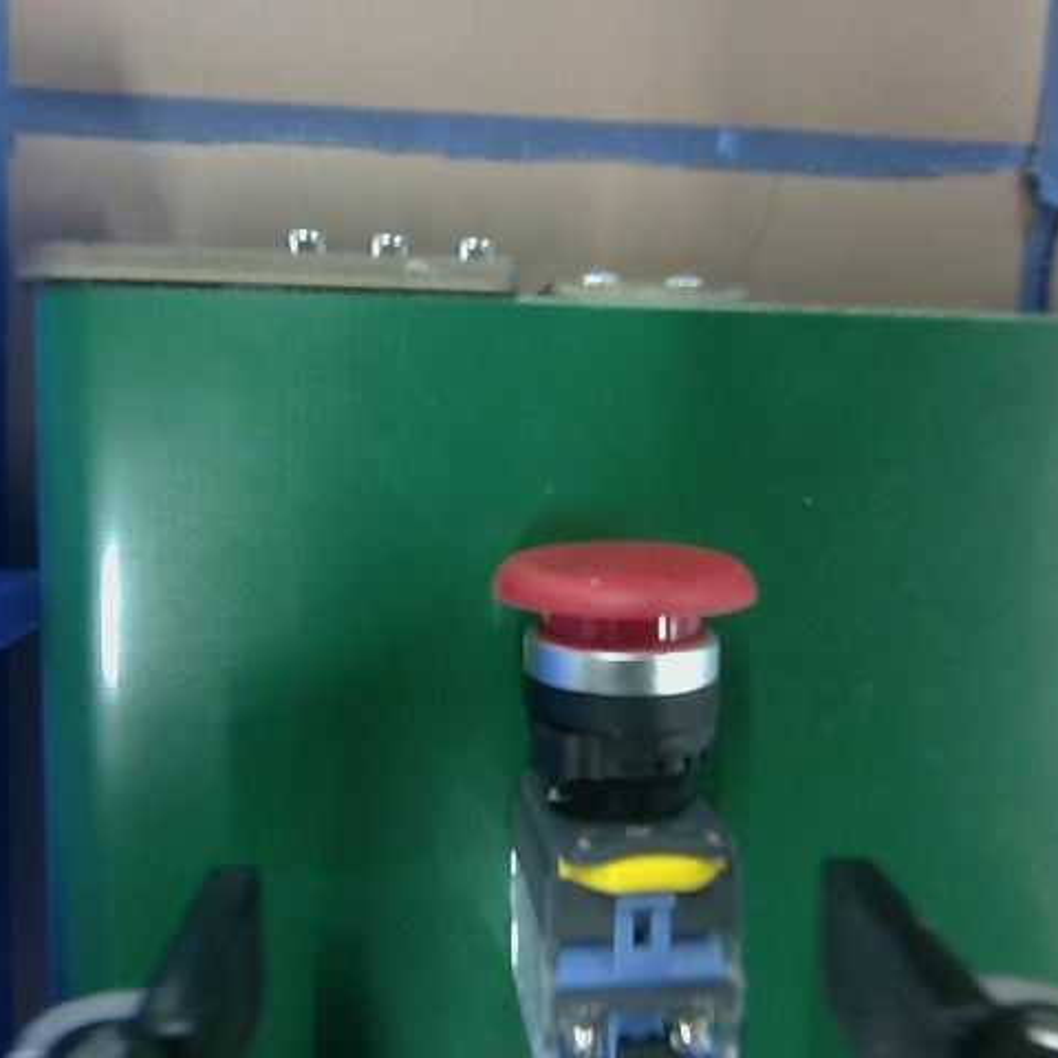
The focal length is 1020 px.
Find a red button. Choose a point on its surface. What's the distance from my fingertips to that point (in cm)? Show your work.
Where the fingertips would meet: at (534, 899), depth ≈ 16.0 cm
Red button: at (613, 594), depth ≈ 15.2 cm
Ahead = object depth - fingertip depth = 15.2 - 16.0 = -0.8 cm
Right of the fingertips ≈ 1.1 cm
Down from the fingertips ≈ -4.8 cm
Distance = √(ahead² + right² + down²) = √((-0.8)² + 1.1² + (-4.8)²) = 5.0 cm
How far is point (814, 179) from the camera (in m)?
0.24
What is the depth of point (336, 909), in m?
0.17
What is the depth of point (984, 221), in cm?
24.3
